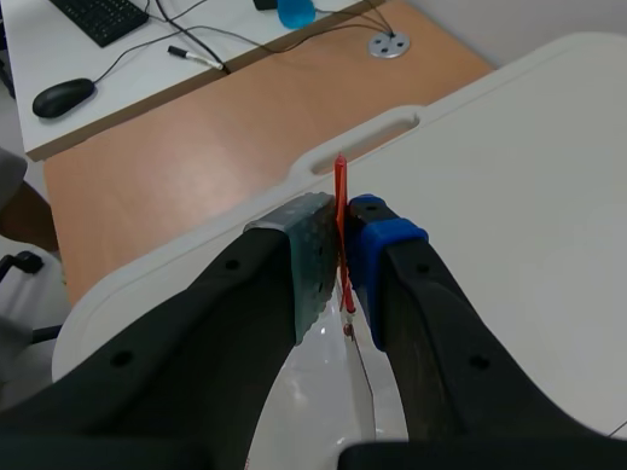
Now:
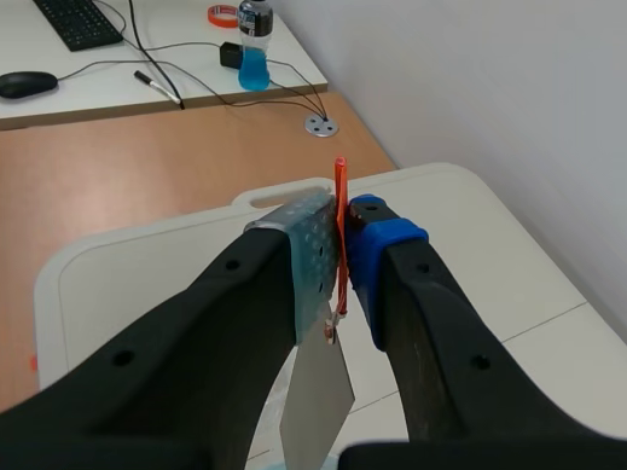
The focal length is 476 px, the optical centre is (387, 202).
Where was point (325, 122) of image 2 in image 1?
[393, 39]
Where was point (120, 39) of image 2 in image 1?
[146, 17]
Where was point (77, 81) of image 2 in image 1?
[114, 77]
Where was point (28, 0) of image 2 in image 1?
[51, 7]
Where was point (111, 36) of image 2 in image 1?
[137, 17]
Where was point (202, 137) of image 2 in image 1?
[256, 99]
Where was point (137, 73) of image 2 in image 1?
[170, 48]
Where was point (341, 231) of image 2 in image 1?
moved
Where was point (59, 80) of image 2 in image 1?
[96, 82]
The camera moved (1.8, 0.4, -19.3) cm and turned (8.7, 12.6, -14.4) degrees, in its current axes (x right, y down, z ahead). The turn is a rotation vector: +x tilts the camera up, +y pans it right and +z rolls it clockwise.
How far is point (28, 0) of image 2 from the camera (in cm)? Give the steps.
In image 1: (51, 7)
Lens distortion: too large to triangulate
Depth by eye ≈ 111.5 cm
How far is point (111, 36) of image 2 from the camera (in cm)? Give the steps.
In image 1: (137, 17)
Lens distortion: small
With the camera's turn undone = (137, 17) rotated by (-8.7, -12.6, 14.4) degrees = (59, 3)
Disparity in x = 59 - 111 = -52 px
Pixels from centre = 59 - 387 = -328 px
Depth = (focal length · move right - pixels from centre · move ahead) / disparity = (476 · 1.8 - (-328) · (-19.3)) / (-52) = (856.8 - 6330.4) / (-52) = -5473.6 / (-52) = 105.3 cm
